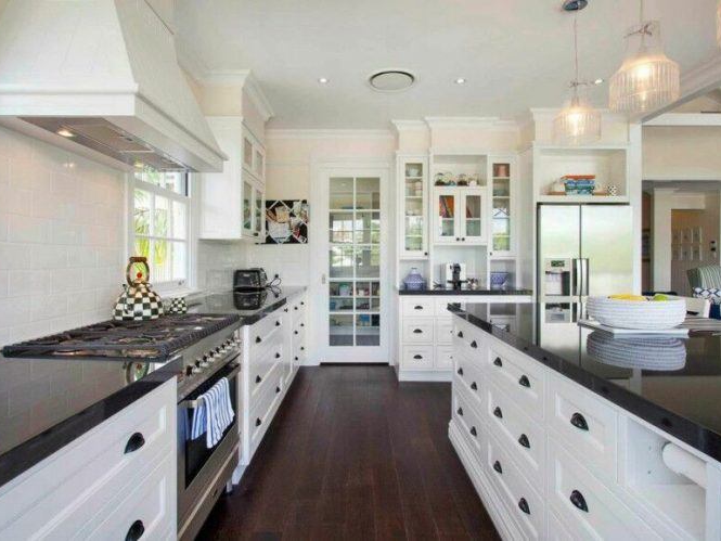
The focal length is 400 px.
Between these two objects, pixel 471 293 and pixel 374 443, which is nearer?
pixel 374 443

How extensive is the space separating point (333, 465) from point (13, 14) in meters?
2.45

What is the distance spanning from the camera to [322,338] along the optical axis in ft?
15.1

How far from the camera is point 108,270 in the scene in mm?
2037

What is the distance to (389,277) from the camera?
4606 millimetres

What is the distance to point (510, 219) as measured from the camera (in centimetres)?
431

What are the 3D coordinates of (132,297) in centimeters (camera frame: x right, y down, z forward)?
(-111, 13, 197)

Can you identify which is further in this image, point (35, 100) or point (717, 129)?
point (717, 129)

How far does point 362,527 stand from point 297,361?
2.30m

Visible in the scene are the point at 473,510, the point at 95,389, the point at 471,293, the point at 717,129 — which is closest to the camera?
the point at 95,389

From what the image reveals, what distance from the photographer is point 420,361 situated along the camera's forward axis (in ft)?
13.0

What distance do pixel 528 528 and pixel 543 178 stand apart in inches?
146

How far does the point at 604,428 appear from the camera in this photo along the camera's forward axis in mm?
995

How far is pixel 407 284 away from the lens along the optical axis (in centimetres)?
419

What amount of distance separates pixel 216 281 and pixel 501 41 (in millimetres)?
2837

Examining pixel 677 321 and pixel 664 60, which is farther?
pixel 664 60

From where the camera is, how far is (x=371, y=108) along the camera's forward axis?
391 cm

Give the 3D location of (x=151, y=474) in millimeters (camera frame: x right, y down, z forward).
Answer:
(-589, 574, 1137)

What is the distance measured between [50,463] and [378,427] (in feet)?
7.71

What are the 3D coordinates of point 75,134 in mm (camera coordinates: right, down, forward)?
(-1089, -517, 1542)

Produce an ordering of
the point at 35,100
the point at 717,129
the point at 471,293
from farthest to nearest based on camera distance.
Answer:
the point at 717,129 → the point at 471,293 → the point at 35,100

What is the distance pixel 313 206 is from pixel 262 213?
667 mm

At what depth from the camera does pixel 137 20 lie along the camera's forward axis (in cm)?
160
